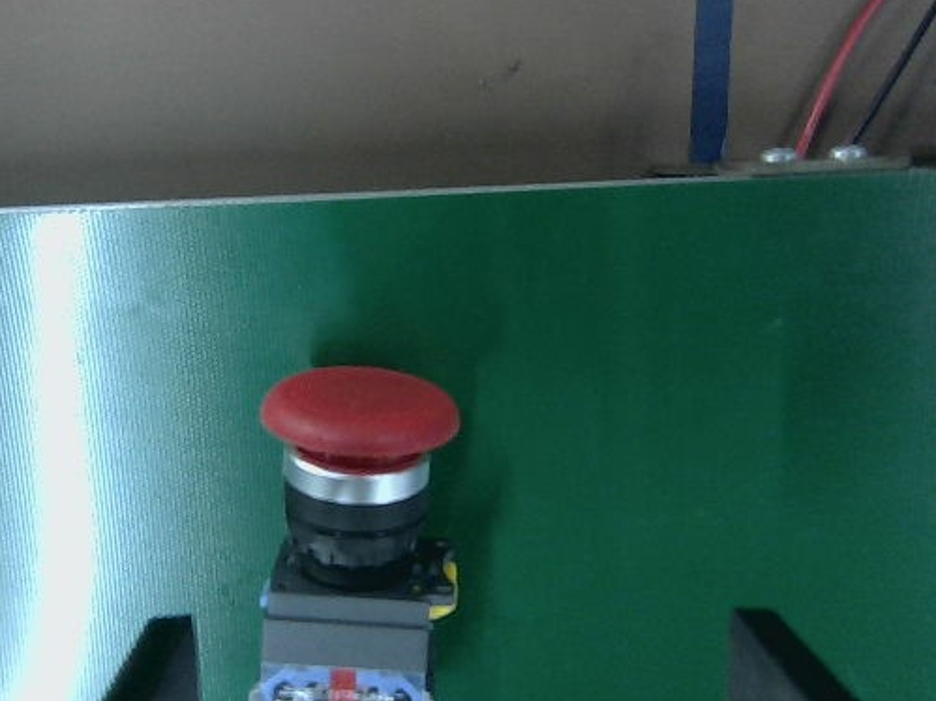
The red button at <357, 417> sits 44 millimetres from the gripper's fingertips.
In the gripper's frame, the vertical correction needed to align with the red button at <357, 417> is 37 millimetres up.
